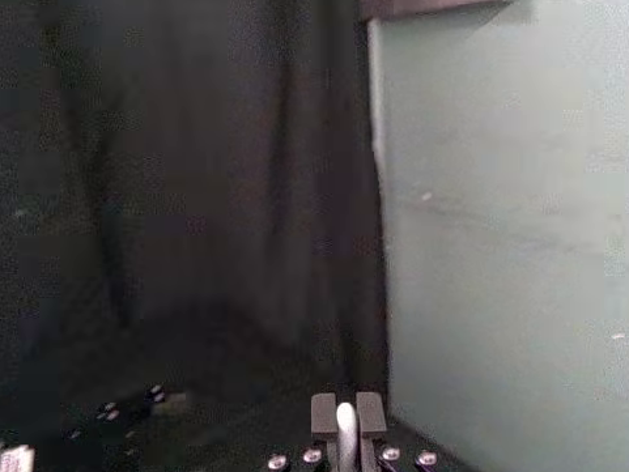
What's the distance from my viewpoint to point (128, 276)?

0.878 m

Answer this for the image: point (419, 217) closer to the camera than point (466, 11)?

No

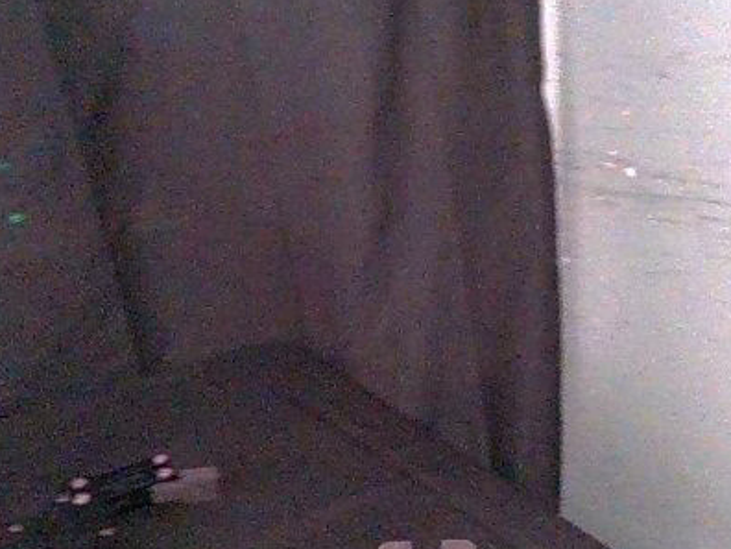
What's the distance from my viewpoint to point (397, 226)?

0.854 m

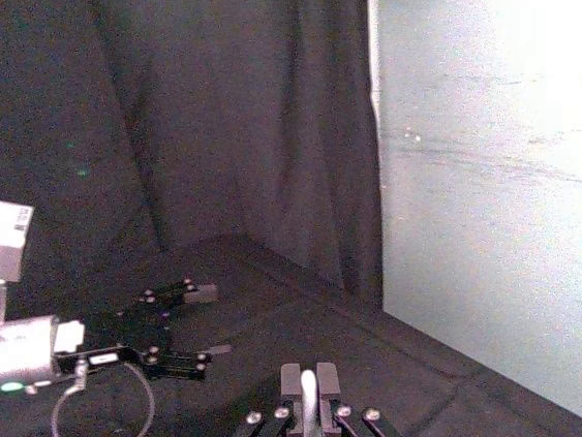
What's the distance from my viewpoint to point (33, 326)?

0.346 m

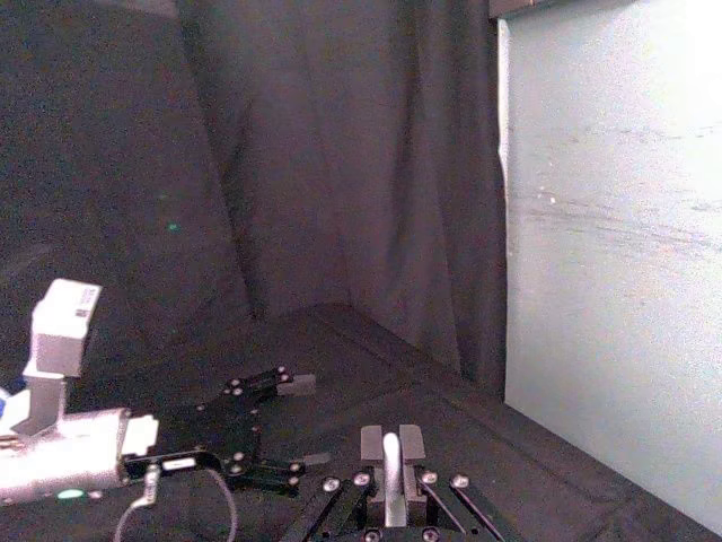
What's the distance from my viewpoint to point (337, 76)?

0.740 m

